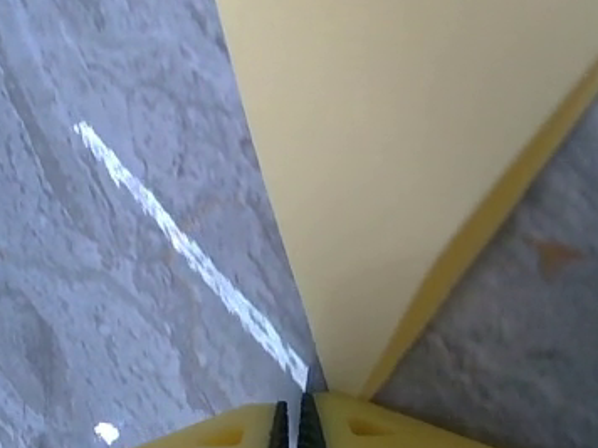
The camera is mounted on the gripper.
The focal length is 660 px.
Between point 244,5 and point 36,96, the one more in the foreground is point 244,5.
Point 521,198 lies at roughly 0.07 metres from the camera.
The real-world distance between point 506,86 and point 91,108 is approximately 0.07 metres.
Ranking point 506,86 and point 185,104 by depth, the farther comes out as point 185,104.
